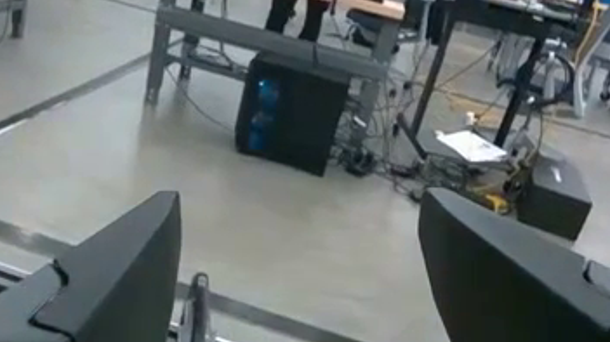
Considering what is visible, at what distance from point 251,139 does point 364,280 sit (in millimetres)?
977

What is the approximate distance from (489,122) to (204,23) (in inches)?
77.18

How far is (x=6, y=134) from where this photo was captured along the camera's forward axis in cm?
235.8

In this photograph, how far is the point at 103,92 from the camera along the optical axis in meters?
3.023

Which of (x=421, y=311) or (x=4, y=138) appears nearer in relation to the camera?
(x=421, y=311)

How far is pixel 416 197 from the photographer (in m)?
2.897

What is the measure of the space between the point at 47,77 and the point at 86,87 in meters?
0.228

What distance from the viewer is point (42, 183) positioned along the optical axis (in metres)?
2.116

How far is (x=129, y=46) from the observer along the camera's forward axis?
3.841 meters

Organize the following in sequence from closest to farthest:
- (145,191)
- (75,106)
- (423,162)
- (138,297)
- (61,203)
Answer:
1. (138,297)
2. (61,203)
3. (145,191)
4. (75,106)
5. (423,162)

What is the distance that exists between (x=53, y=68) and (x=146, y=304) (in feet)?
11.285

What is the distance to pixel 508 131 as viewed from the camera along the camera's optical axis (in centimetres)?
331.6

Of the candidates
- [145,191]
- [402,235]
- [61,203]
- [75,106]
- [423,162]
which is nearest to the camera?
[61,203]

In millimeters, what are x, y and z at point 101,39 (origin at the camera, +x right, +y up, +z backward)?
(-1442, 934, -3846)

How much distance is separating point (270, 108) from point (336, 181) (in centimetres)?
48.6

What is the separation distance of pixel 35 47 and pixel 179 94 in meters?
1.014

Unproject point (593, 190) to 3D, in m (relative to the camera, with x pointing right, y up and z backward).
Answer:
(1.768, -0.109, -3.649)

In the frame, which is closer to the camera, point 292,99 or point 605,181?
point 292,99

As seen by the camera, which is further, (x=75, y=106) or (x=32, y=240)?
(x=75, y=106)

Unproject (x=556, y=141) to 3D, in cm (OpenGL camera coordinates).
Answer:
(189.6, 23.4, -443.7)

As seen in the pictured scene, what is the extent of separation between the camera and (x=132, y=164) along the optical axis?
2.439 metres

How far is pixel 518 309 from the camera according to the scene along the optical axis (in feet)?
0.258

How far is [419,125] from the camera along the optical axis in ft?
10.557
